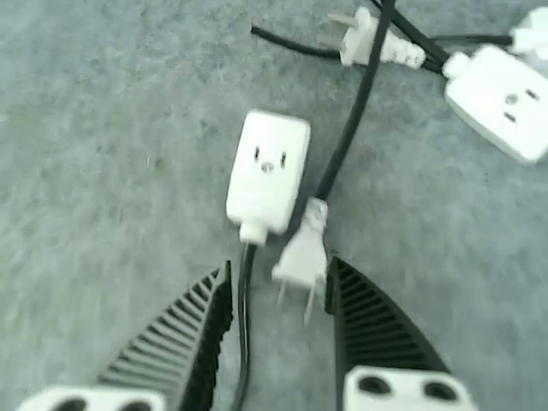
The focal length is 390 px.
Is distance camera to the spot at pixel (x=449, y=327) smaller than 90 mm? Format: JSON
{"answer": false}
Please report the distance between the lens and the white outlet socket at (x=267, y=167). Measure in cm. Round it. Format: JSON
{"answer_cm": 17}
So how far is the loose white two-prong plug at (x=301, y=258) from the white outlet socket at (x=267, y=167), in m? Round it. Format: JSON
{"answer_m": 0.04}
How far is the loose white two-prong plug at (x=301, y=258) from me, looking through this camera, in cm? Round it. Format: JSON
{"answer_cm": 17}
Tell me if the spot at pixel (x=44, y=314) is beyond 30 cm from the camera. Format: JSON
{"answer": false}
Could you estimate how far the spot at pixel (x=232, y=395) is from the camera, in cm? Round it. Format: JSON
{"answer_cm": 17}
